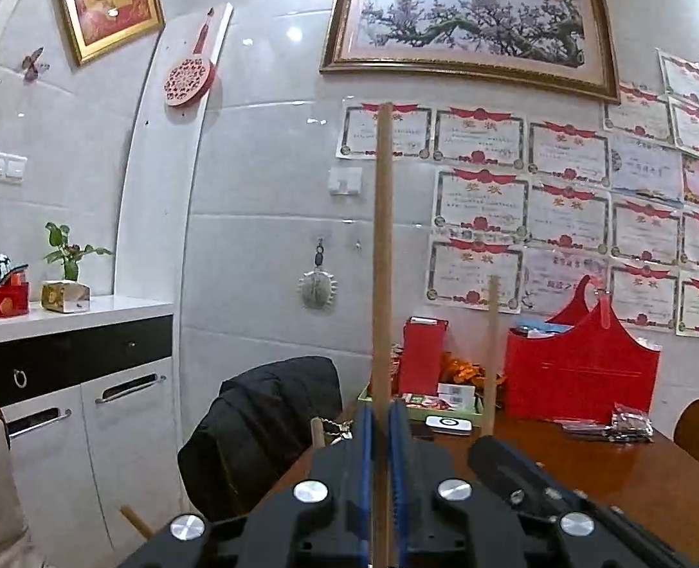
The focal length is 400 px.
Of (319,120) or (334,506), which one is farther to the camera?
(319,120)

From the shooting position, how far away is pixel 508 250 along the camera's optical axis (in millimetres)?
1072

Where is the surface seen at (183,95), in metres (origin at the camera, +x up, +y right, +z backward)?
(0.693, -0.609, -1.241)

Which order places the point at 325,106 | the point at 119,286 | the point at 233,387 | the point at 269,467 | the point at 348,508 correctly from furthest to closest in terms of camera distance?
the point at 119,286, the point at 325,106, the point at 233,387, the point at 269,467, the point at 348,508

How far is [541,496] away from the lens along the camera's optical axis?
11.0cm

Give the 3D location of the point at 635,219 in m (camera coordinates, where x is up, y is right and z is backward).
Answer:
(0.217, 0.863, -0.973)

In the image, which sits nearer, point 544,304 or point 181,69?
point 544,304

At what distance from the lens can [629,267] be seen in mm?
980

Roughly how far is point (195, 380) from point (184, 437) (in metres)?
0.250

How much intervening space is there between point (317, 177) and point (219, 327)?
59.3cm

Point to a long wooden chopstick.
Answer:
(384, 243)

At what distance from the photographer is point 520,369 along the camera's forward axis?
895 mm

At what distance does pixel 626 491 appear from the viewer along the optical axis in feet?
1.587

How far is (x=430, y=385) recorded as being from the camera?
0.975 m

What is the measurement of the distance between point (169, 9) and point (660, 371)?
7.729 ft

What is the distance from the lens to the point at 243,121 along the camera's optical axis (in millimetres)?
1273

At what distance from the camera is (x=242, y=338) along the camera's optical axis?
1276 millimetres

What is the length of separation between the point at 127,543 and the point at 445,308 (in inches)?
51.82
